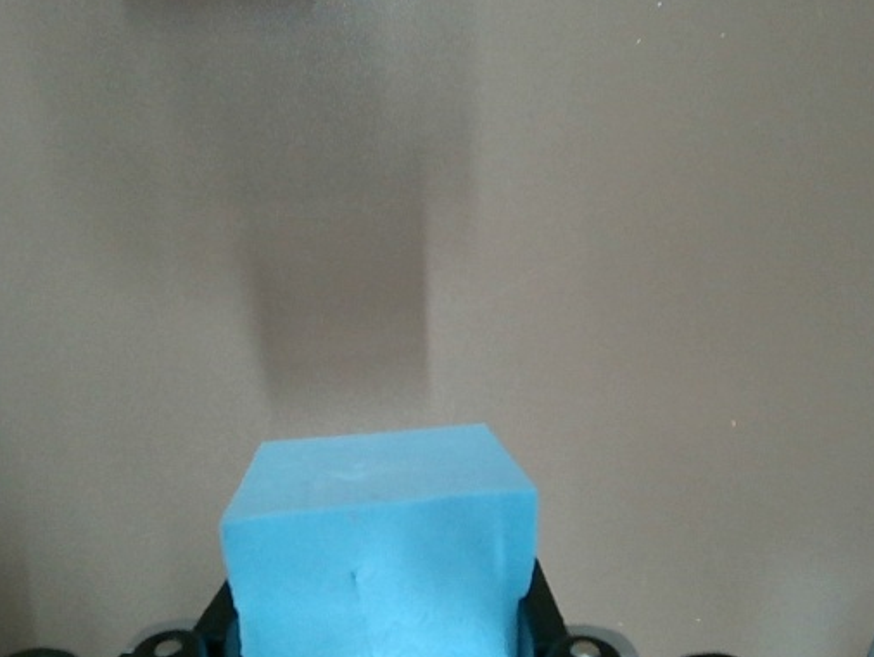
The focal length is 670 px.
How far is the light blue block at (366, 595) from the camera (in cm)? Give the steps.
Physical size ≈ 5.7 cm
Opposite edges: (234, 595), (522, 595)
Apparent size = 522 - 234 = 288 px
Depth = focal length * physical size / apparent size = 670 * 5.7 / 288 = 13.3 cm
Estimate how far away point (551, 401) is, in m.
0.28
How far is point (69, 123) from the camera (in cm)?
22.9
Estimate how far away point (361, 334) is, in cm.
26.4
